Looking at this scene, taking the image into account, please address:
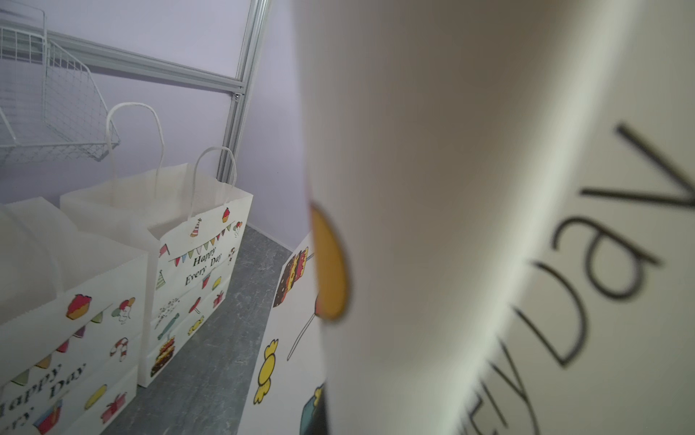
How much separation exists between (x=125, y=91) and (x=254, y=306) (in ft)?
1.672

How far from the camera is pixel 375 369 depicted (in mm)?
77

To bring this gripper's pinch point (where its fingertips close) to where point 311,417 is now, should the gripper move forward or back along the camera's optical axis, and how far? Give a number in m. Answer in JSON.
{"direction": "back", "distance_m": 0.033}

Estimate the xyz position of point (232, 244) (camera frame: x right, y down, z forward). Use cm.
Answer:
(-23.9, 5.6, 49.4)

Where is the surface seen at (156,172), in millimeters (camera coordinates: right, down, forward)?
(-344, -69, 431)

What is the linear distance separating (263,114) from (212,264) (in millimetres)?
508

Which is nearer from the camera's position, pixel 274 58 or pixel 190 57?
pixel 190 57

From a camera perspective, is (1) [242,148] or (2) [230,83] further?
(1) [242,148]

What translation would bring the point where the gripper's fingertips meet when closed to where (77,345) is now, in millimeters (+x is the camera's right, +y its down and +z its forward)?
(-271, 71, 146)

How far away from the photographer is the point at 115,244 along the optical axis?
27.3cm

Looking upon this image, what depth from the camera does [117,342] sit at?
29.1 centimetres

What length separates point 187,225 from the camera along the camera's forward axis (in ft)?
1.153

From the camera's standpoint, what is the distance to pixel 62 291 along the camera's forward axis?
0.224 meters

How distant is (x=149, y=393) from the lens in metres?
0.388

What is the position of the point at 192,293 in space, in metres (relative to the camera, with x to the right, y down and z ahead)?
(-0.273, 0.128, 0.420)

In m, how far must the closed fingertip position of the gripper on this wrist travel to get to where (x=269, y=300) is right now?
0.596

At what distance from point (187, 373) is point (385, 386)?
50.8cm

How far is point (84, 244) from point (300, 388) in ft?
1.019

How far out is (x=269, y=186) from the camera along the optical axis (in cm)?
82.3

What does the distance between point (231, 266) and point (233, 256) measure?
2.8 centimetres

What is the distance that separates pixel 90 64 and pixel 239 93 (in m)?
0.375

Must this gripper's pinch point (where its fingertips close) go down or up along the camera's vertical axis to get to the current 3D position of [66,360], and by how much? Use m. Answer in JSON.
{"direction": "down", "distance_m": 0.082}

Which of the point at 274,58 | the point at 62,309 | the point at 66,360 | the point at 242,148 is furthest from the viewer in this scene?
the point at 242,148

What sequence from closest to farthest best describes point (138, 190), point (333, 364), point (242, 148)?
point (333, 364), point (138, 190), point (242, 148)

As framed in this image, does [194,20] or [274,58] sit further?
[274,58]

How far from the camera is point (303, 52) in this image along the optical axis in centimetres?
8.0

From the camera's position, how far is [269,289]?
25.94 inches
